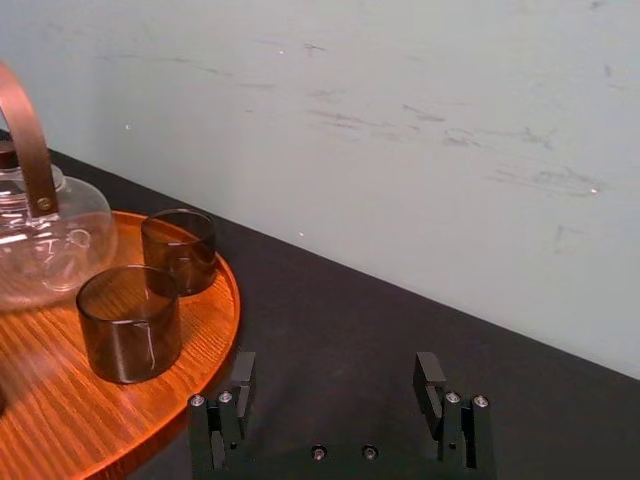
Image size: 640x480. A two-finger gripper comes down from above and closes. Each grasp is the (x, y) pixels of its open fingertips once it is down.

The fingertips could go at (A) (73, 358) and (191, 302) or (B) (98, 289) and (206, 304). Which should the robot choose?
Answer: A

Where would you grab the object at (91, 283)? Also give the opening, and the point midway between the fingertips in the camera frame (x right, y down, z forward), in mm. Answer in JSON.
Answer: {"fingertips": [[64, 334], [193, 313]], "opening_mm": 86, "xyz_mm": [-139, 57, 288]}

